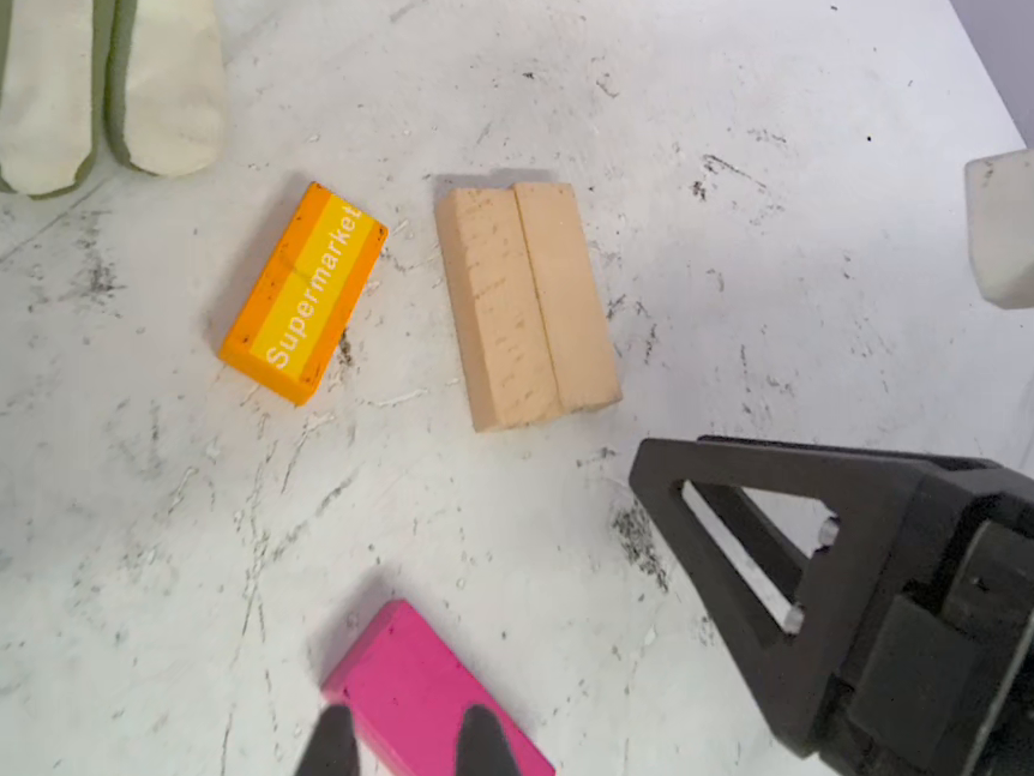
If a hook dragged the cream-and-green cloth glove horizontally until it lined up with the picture's centre, would it move left or right?
a) left b) right
b

Tearing strips off a print of this image starting at its bottom, which of the cream-and-green cloth glove or the orange rectangular block at <288, 328> is torn away first?
a) the orange rectangular block b) the cream-and-green cloth glove
a

If I put my fingers on the right side of the orange rectangular block at <288, 328>, from the camera's view, are they between the orange rectangular block at <288, 328> and the cream-and-green cloth glove?
a) no b) yes
a

Which side of the orange rectangular block at <288, 328> would you tap to send it away from the middle of the picture, left or right?
a) right b) left
a

Moving your eyes downward from the top of the picture, which do you hit first: the cream-and-green cloth glove or the orange rectangular block at <288, 328>?
a) the cream-and-green cloth glove b) the orange rectangular block
a

